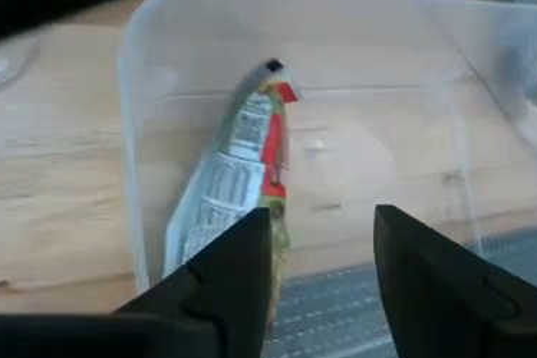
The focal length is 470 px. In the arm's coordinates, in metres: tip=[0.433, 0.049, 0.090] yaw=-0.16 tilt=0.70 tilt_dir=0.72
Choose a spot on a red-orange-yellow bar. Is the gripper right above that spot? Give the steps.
Red-orange-yellow bar: at (239, 166)
Where the gripper would land: (204, 230)
Offset right in the picture: about 0.000 m
Offset up in the picture: about 0.022 m
Picture right, in the arm's axes = (cos(yaw), sin(yaw)) = (cos(-0.16), sin(-0.16)) = (0.987, -0.159)
Picture up, in the arm's axes = (-sin(yaw), cos(yaw)) = (0.159, 0.987)
Move = offset right * picture right + offset up * picture up = 0.000 * (0.987, -0.159) + 0.022 * (0.159, 0.987) = (0.003, 0.022) m
Goal = tip + move = (0.433, 0.049) + (0.003, 0.022) = (0.436, 0.071) m
Distance to move = sqrt(0.003^2 + 0.022^2) = 0.022 m
Lined up (within 0.02 m)? 0.022 >= 0.02, so no
